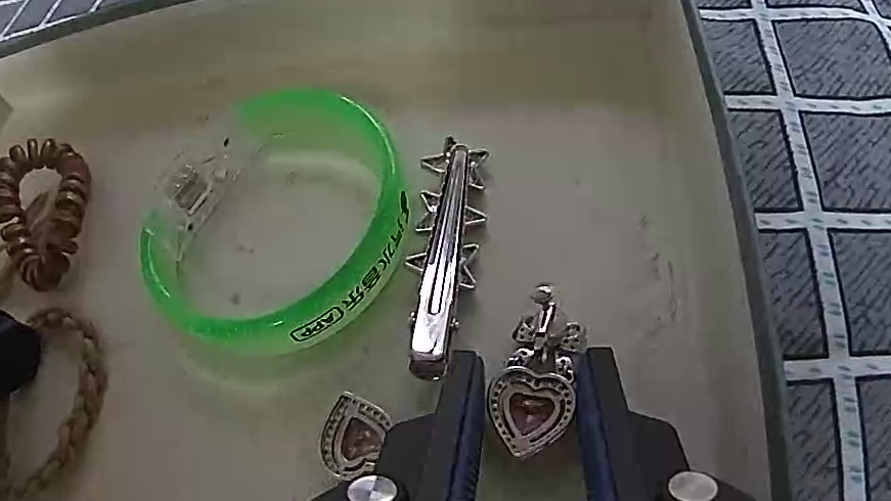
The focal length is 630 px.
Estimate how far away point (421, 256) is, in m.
0.147
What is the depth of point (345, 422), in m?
0.127
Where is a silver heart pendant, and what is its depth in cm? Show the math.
Pixel: (533, 408)
Edges: (519, 457), (538, 373)
Size in pixels = √((538 − 519)² + (457 − 373)²) = 86 px
Physical size ≈ 1.8 cm
Distance = focal length × physical size ÷ size in pixels = 630 × 1.8 ÷ 86 = 13.2 cm
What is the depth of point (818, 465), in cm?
11.7
